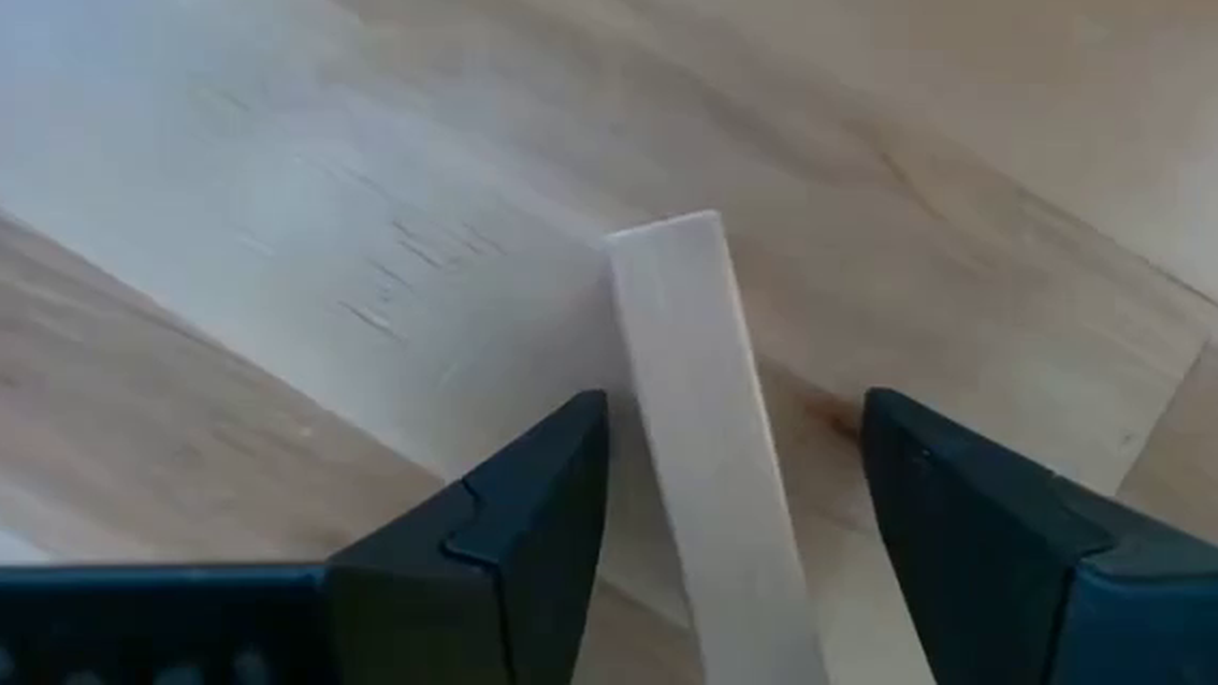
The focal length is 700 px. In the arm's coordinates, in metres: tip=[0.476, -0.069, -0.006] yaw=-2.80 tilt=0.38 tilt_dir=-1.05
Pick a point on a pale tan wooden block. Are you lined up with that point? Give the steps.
Pale tan wooden block: at (701, 428)
Going straight down, the gripper lands at: (748, 419)
Offset right in the image ≈ -0.007 m
Offset up in the image ≈ 0.000 m
Image right, in the arm's axes = (cos(yaw), sin(yaw)) = (cos(-2.80), sin(-2.80)) = (-0.942, -0.335)
Image up, in the arm's axes = (-sin(yaw), cos(yaw)) = (0.335, -0.942)
Move = offset right · image right + offset up · image up = -0.007 · (-0.942, -0.335) + 0.000 · (0.335, -0.942) = (0.007, 0.002) m
New position = tip + move = (0.476, -0.069) + (0.007, 0.002) = (0.483, -0.067) m
Distance to move = √(0.007² + 0.002²) = 0.007 m
Lined up (within 0.02 m)? 0.007 < 0.02, so yes
